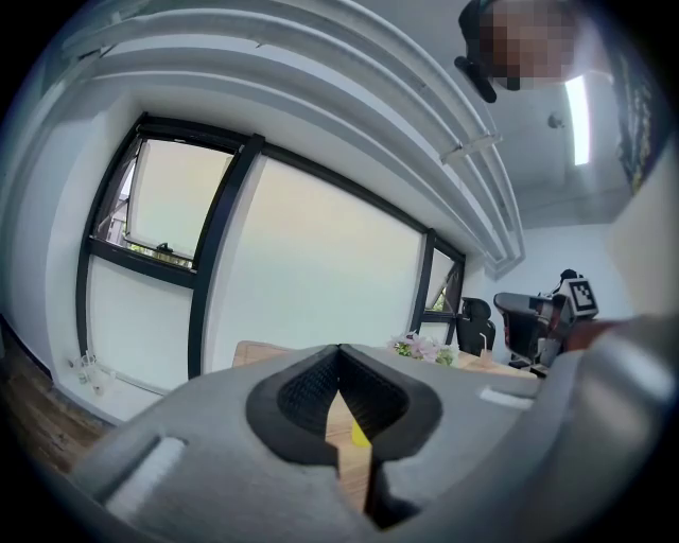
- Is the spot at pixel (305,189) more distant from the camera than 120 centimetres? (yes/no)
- no
